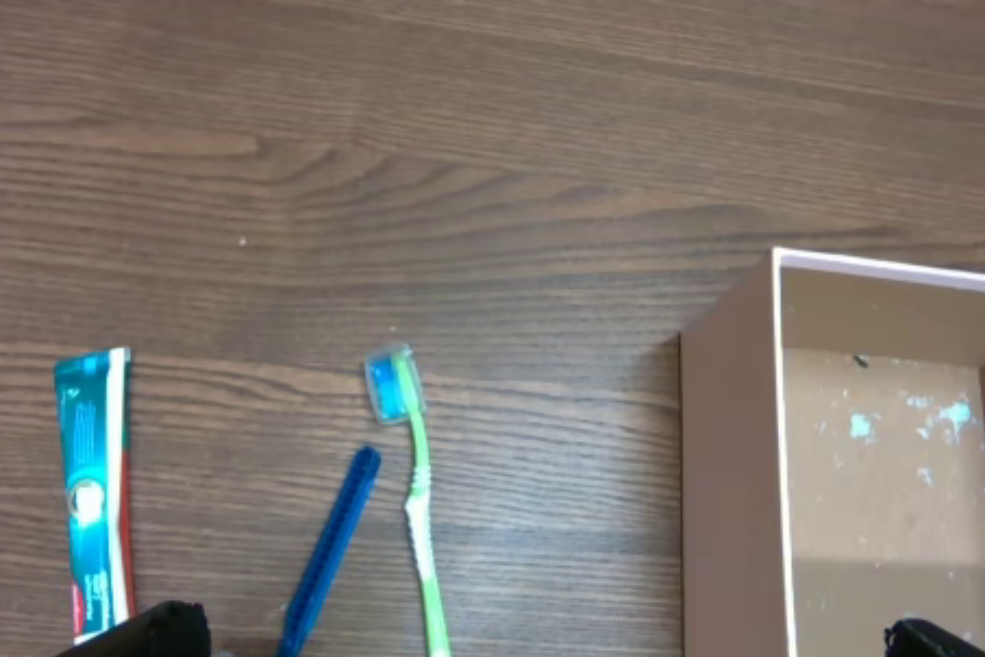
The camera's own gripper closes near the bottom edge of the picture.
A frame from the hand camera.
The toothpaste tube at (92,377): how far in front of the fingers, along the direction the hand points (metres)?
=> Around 0.210 metres.
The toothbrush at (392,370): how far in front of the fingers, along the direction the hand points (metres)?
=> Around 0.233 metres.
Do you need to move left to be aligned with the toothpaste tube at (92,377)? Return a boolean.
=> True
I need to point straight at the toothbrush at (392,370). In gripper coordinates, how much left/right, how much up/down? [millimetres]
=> Left 70 millimetres, then down 65 millimetres.
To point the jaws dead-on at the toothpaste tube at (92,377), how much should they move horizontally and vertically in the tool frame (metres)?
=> Left 0.198 metres, then down 0.058 metres.
